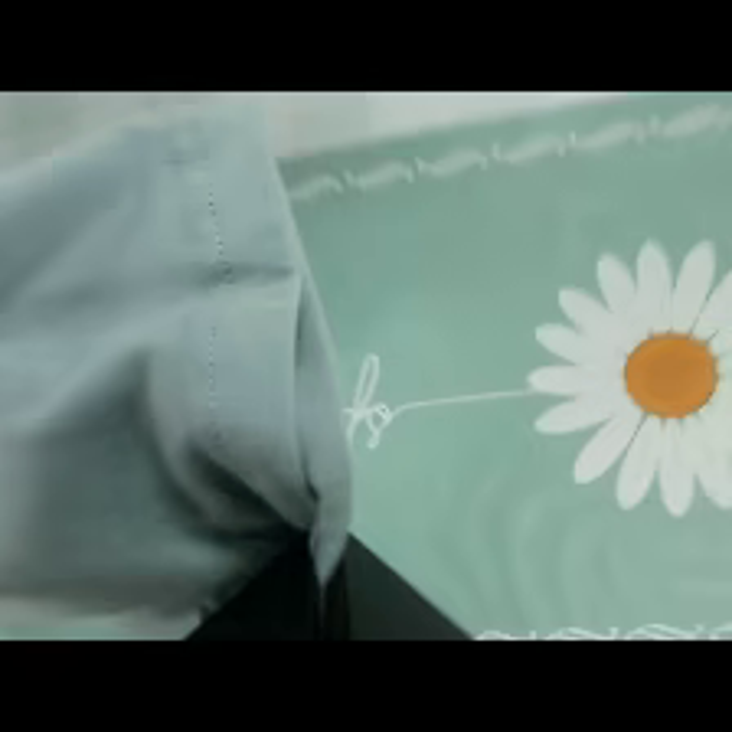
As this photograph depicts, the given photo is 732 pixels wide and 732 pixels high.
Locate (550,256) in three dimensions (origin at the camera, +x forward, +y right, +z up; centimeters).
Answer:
(35.7, 11.1, 7.2)

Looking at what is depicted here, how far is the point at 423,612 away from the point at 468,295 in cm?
24.7

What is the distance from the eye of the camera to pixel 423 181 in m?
0.372

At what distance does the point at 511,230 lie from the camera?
0.361 m

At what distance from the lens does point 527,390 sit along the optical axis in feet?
1.175

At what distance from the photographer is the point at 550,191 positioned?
0.358m

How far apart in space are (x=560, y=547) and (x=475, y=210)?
0.167 metres

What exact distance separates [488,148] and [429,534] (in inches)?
7.52

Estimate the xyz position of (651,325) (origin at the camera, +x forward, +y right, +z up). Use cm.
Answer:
(34.6, 15.4, 3.8)

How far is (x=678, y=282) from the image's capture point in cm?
34.3

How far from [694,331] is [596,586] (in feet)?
0.414

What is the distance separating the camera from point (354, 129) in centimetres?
38.1

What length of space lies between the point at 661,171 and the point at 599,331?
0.078m

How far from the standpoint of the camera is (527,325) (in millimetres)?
358

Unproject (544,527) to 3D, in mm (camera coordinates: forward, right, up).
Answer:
(358, 108, -58)

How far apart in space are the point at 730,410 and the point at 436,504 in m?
0.139

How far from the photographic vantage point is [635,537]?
1.145 ft

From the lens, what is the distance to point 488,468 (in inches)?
14.28
